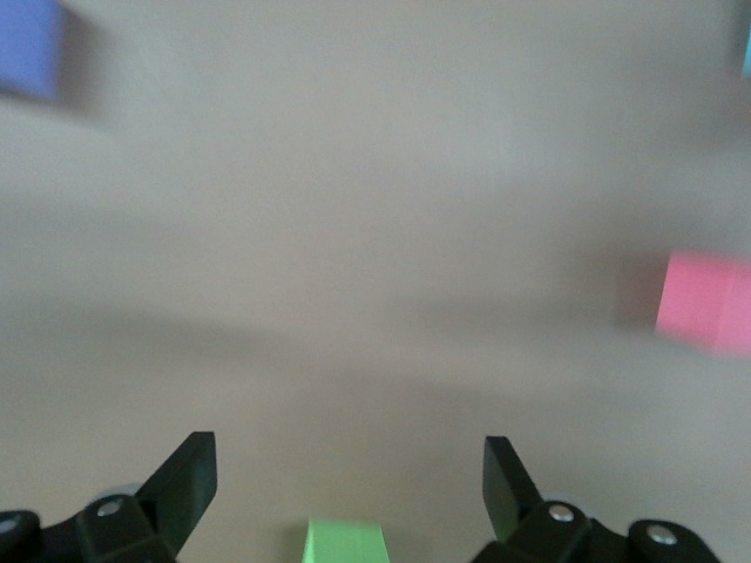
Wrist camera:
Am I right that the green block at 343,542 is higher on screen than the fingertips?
No.
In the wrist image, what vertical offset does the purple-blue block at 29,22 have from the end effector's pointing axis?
204 mm up.
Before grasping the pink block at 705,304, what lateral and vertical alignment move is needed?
257 mm to the right, 33 mm up.
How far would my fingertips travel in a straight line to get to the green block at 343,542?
~252 mm.
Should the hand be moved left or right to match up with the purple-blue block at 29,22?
Left.
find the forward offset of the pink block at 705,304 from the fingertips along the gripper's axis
~181 mm.
